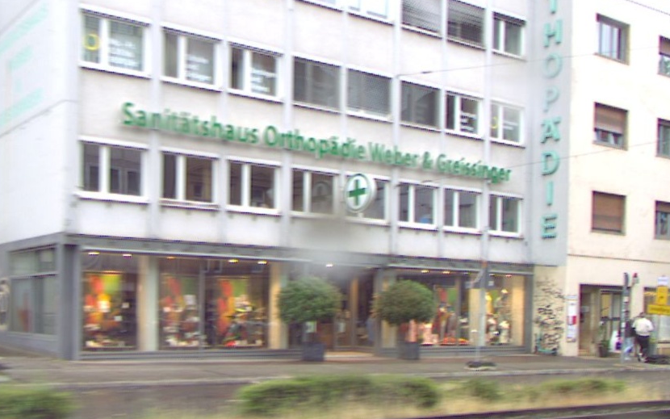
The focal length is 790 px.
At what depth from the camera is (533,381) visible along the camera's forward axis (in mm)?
13662

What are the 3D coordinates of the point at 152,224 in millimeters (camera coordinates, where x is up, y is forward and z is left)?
(-365, 21796, 5047)

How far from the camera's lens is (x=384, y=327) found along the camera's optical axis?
27.6 meters

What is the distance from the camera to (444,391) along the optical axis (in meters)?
12.1

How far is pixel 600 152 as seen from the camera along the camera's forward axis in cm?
3372

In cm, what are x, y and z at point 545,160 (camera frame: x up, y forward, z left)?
(166, 3263, -769)

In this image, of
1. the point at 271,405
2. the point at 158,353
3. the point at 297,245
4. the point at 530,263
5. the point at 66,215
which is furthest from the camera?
the point at 530,263

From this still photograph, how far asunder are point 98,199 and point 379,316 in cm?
1097

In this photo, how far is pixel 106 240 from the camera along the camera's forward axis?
20.5m

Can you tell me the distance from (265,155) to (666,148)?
20.1 meters

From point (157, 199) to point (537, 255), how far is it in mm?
16303

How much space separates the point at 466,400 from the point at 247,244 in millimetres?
12629

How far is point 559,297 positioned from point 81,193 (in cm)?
1892

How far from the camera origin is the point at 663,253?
1438 inches

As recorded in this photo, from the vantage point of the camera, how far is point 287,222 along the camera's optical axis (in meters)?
25.1

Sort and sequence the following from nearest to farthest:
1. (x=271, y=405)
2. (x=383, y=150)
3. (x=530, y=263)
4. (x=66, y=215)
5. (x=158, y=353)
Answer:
(x=271, y=405)
(x=66, y=215)
(x=158, y=353)
(x=383, y=150)
(x=530, y=263)

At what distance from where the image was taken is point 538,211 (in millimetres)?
32468

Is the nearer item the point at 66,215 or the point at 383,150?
the point at 66,215

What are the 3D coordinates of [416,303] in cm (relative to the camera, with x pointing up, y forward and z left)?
(-292, 2619, -252)

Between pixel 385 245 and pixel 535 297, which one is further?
pixel 535 297

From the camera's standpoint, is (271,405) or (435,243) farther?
(435,243)

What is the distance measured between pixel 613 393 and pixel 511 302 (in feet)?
59.3

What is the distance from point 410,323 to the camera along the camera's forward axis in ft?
95.1
